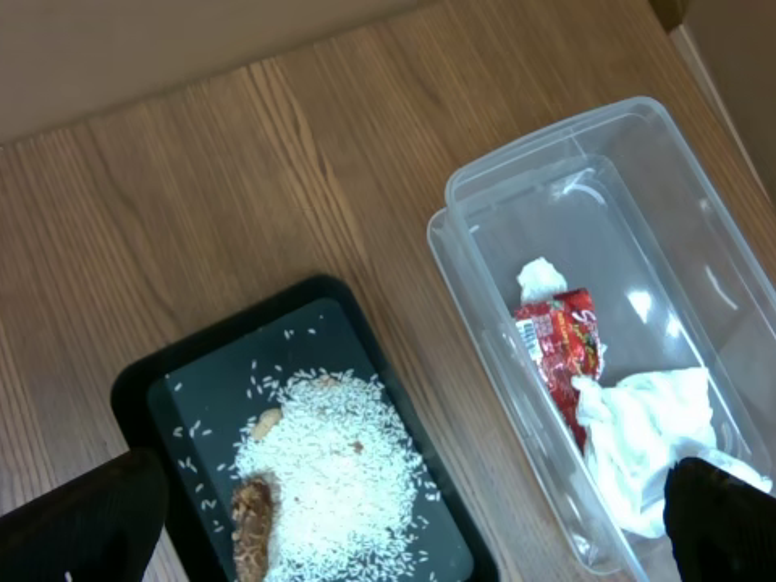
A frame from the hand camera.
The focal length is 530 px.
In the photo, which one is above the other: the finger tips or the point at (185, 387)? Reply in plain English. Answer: In the photo, the point at (185, 387) is above the finger tips.
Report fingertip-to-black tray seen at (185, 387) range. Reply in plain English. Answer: I'd put it at 35.9 cm.
